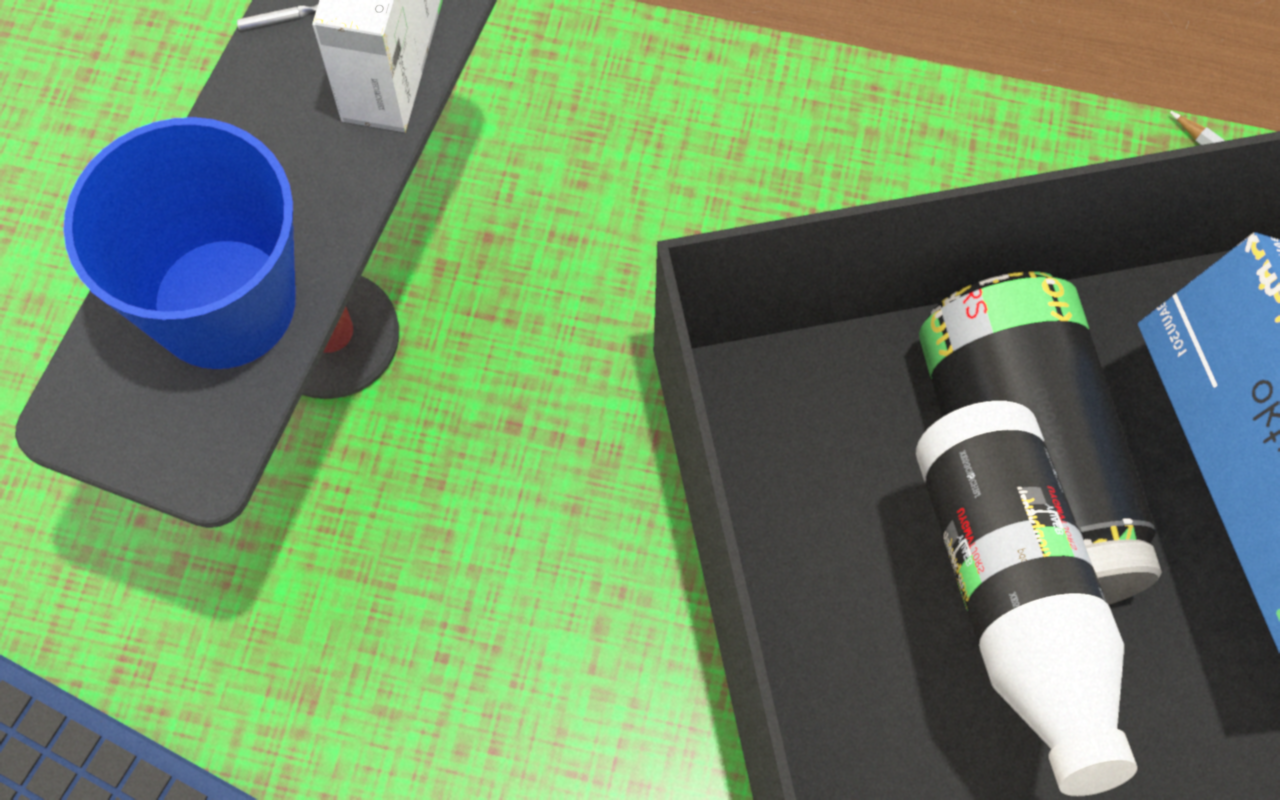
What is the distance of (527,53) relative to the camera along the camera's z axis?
91.9 cm

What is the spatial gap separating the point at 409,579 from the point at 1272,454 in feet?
1.292

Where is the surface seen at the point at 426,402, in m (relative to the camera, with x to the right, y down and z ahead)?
(-0.106, 0.001, 0.843)

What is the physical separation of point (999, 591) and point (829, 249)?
0.187 meters

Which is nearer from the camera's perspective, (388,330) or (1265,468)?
(1265,468)

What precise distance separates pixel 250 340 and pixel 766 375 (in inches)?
11.21

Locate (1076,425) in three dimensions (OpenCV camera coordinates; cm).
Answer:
(19.4, 1.1, 75.6)

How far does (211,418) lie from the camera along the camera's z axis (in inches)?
26.54

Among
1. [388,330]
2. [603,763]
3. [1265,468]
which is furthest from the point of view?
[388,330]

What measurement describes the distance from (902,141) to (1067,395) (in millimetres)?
201

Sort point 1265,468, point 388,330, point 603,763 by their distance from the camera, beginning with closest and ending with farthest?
point 1265,468
point 603,763
point 388,330

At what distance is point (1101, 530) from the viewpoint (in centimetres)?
73.8

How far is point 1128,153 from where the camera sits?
35.38 inches

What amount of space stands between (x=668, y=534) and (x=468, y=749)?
13.9 centimetres

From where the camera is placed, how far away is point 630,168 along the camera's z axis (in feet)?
2.931

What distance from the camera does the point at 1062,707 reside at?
64.7 centimetres

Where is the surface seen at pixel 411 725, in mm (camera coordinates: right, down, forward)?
(-105, 150, 783)

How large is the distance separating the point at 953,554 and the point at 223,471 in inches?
11.72

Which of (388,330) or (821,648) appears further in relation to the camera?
(388,330)

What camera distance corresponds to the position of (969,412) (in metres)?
0.717

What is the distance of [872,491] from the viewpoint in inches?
32.44

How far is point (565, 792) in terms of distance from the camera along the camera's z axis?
2.534 ft
